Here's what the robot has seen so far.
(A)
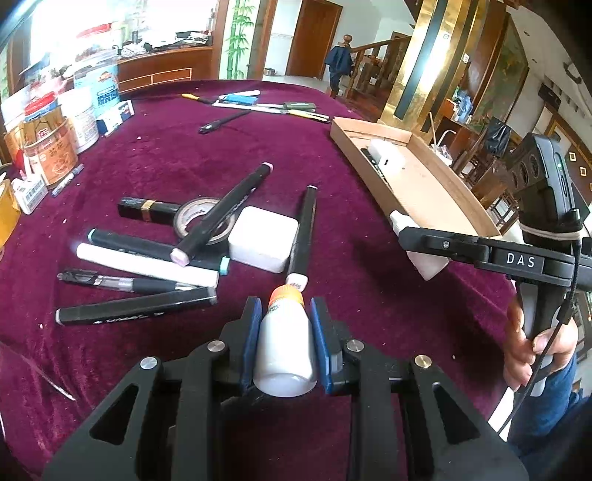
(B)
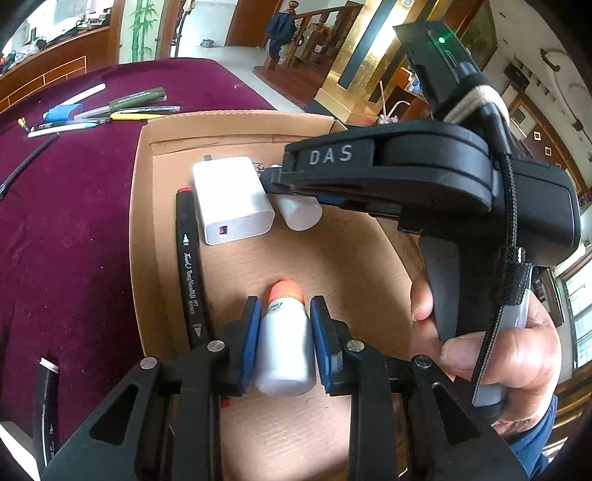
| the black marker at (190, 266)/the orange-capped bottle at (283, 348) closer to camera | orange-capped bottle |
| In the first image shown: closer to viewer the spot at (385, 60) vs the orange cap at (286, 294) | orange cap at (286, 294) |
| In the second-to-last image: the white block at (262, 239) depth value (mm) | 180 |
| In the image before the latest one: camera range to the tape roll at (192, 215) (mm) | 196 |
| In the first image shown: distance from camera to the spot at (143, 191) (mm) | 219 |
